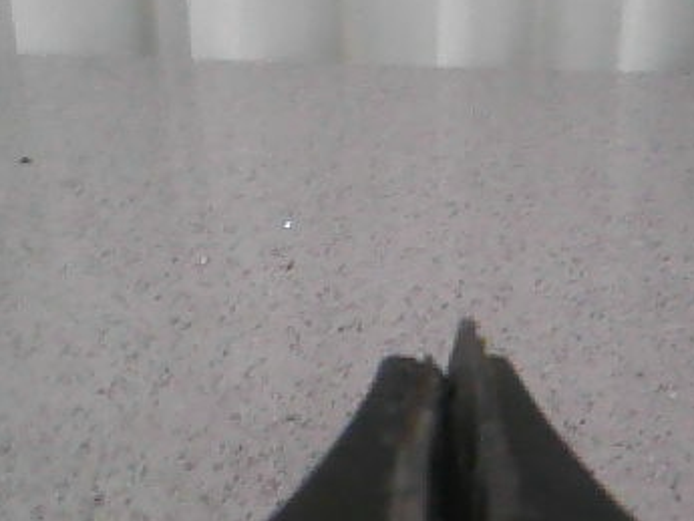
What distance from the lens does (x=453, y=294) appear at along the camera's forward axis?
407 mm

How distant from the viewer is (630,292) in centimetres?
40.5

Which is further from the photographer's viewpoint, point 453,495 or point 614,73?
point 614,73

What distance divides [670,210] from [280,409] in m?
0.241

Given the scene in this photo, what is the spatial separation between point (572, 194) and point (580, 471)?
0.422 metres

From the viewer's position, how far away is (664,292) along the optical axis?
404 mm

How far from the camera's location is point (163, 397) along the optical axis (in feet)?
1.149

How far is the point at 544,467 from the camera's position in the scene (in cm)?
9.1

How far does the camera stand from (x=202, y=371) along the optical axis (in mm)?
363

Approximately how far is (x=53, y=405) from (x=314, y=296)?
0.358 ft

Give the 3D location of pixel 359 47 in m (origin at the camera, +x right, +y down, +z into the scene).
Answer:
(0.009, -0.161, 0.739)

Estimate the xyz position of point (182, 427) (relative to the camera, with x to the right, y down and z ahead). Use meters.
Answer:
(-0.053, 0.054, 0.334)

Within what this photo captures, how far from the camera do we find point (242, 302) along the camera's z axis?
0.407 m

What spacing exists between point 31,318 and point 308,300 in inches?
4.17

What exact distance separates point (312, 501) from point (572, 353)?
0.963 ft

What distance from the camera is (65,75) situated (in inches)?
27.40

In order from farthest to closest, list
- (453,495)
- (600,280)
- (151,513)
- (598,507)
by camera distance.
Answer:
1. (600,280)
2. (151,513)
3. (453,495)
4. (598,507)

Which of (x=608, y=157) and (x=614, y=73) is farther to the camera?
(x=614, y=73)

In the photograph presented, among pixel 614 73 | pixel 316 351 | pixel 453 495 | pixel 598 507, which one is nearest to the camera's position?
pixel 598 507

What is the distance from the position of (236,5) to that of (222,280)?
347 millimetres

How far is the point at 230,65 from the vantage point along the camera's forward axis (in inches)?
28.36

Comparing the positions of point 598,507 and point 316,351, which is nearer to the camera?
point 598,507

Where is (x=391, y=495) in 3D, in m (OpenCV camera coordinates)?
(0.004, 0.020, 0.086)
